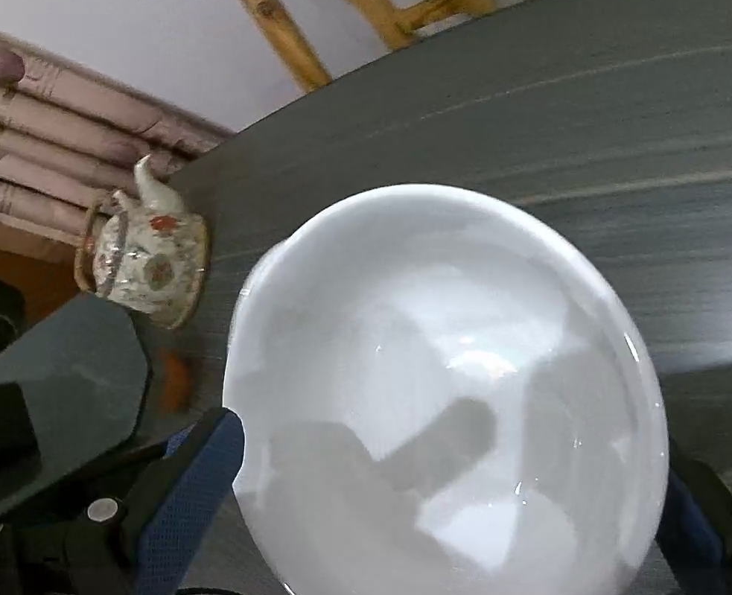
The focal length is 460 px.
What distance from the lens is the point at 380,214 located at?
0.121 metres

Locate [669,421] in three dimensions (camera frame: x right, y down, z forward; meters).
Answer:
(0.129, 0.055, 0.162)

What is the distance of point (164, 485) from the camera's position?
0.081 metres

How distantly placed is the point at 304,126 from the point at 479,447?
354mm

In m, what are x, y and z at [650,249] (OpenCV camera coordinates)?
(0.130, -0.022, 0.182)

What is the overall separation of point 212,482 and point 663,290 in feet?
0.627

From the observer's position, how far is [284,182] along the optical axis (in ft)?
1.346

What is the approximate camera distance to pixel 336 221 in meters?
0.126

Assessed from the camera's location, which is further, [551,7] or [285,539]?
[551,7]

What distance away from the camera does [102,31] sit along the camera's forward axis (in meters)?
0.647

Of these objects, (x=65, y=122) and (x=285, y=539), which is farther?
(x=65, y=122)

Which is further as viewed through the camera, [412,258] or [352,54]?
[352,54]

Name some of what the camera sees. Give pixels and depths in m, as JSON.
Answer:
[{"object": "large white bowl", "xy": [449, 424], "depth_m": 0.143}]

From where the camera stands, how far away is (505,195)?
245 millimetres

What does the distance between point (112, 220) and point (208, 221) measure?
4.53 inches

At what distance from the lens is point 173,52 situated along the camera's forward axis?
71.9cm

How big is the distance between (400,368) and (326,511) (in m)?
0.054

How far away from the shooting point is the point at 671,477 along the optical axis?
74 mm
